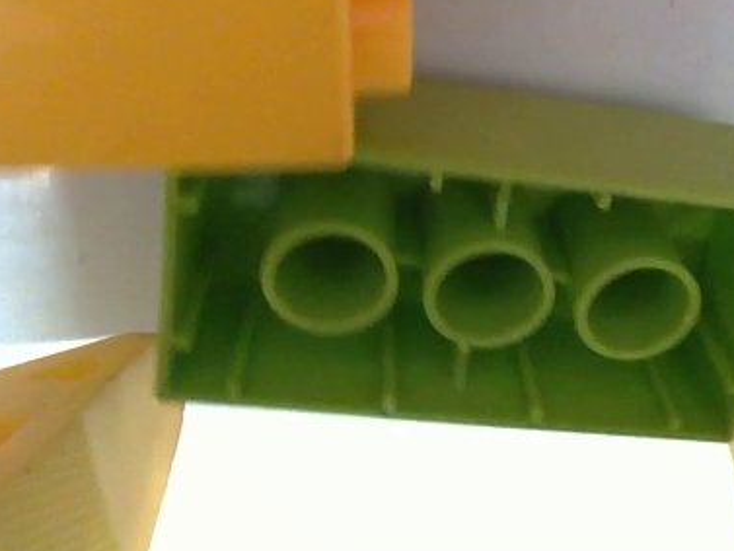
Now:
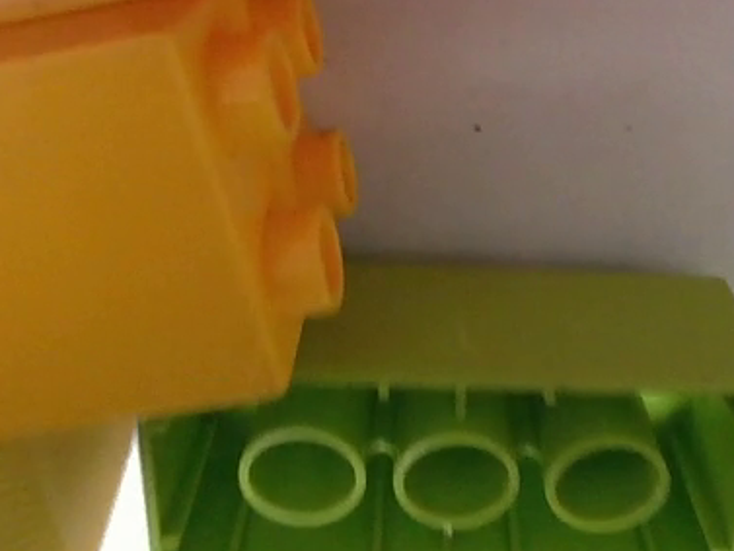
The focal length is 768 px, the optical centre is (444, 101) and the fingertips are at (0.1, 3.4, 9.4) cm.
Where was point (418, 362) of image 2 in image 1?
[471, 158]
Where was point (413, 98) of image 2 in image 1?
out of view
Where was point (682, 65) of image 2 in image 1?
out of view
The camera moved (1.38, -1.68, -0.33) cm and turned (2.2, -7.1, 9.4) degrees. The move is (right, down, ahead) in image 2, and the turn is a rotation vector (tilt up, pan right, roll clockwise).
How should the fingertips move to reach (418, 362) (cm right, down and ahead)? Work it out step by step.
In image 1: (471, 158)
Lens distortion: small
Without the rotation = (471, 158) rotated by (-2.2, 7.1, -9.4) degrees = (579, 175)
Disparity in y = 175 - 362 = -187 px
Pixels from centre = 175 - 101 = 74 px
Depth = (focal length · move down - pixels from centre · move ahead) / disparity = (768 · (-1.68) - 74 · (-0.33)) / (-187) = (-1290.24 - (-24.42)) / (-187) = -1265.82 / (-187) = 6.8 cm
Right of the camera = (x - centre x) · depth / focal length = (418 - 444) · 6.8 / 768 = -0.2 cm
Down from the camera = (y - centre y) · depth / focal length = (362 - 101) · 6.8 / 768 = 2.3 cm
From the fingertips = (right, down, depth) - fingertips = (-0.2, 2.3, 6.8) - (0.1, 3.4, 9.4) = (-0.3, -1.1, -2.6) cm
Is that point where the fingertips would close? no
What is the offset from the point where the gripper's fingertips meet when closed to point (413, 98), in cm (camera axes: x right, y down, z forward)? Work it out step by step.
In image 1: out of view, so can't triangulate
Estimated depth ≈ 8.6 cm
Right of the camera = (x - centre x) · depth / focal length = (413 - 444) · 8.6 / 768 = -0.3 cm
Down from the camera = (y - centre y) · depth / focal length = (98 - 101) · 8.6 / 768 = 0.0 cm
From the fingertips = (right, down, depth) - fingertips = (-0.3, 0.0, 8.6) - (0.1, 3.4, 9.4) = (-0.4, -3.4, -0.8) cm
Is that point where the fingertips would close? no
